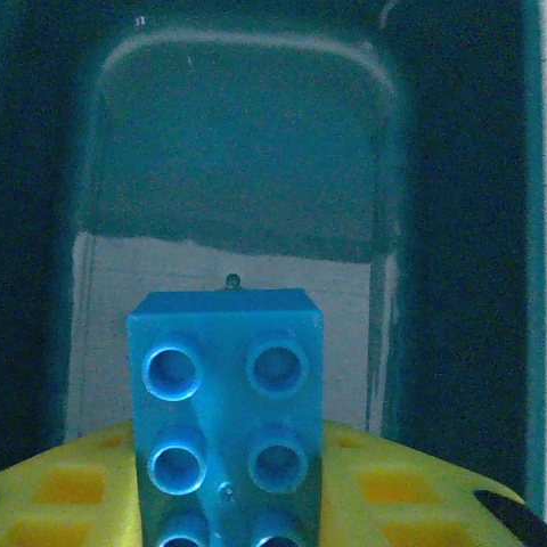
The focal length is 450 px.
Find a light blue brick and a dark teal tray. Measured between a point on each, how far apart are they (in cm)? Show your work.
Light blue brick: at (227, 361), depth ≈ 7.1 cm
Dark teal tray: at (358, 136), depth ≈ 18.5 cm
Difference across the image ≈ 9.1 cm
Depth difference = 18.5 - 7.1 = 11.4 cm
Distance = √(difference across the image² + depth difference²) = √(9.1² + 11.4²) = 14.6 cm
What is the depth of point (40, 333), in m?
0.168
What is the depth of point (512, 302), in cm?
12.3
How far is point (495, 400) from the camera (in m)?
0.127
